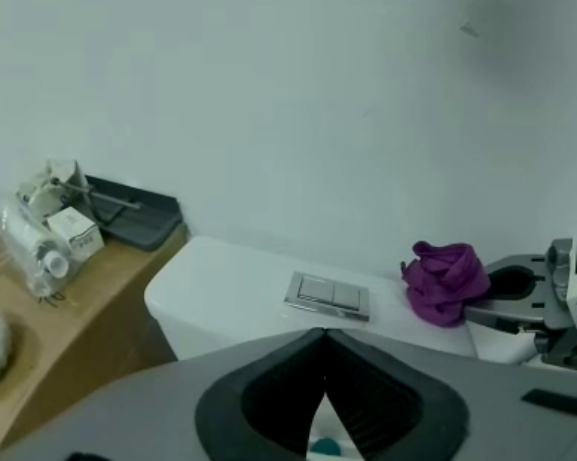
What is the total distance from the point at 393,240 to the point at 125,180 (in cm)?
54.6

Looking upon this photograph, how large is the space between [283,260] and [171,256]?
260mm

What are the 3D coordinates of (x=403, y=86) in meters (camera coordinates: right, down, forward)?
(0.143, -0.185, 0.231)

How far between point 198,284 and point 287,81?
27.8 centimetres

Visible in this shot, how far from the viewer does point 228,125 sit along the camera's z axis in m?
0.322

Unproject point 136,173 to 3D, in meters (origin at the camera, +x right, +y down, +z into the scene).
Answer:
(-0.313, -0.112, 0.416)

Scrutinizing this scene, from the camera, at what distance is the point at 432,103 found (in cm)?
23.0

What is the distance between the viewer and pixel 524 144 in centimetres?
20.8

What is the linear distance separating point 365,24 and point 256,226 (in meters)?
0.349

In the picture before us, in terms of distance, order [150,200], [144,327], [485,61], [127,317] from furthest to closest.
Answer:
[150,200], [144,327], [127,317], [485,61]

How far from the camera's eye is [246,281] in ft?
0.832

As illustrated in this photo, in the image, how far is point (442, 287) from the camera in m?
0.200

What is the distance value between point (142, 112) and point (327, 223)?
385mm

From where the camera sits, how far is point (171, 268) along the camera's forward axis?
25.5cm

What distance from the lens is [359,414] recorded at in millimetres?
75

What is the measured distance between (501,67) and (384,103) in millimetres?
178

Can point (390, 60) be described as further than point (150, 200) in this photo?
No

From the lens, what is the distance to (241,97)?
0.295 meters

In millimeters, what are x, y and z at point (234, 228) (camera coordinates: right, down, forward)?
(-101, -4, 418)

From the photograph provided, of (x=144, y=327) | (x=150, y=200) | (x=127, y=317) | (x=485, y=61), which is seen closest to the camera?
(x=485, y=61)

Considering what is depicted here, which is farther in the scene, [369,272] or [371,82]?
[369,272]

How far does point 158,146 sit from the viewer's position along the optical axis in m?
0.372

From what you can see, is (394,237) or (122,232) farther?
(122,232)
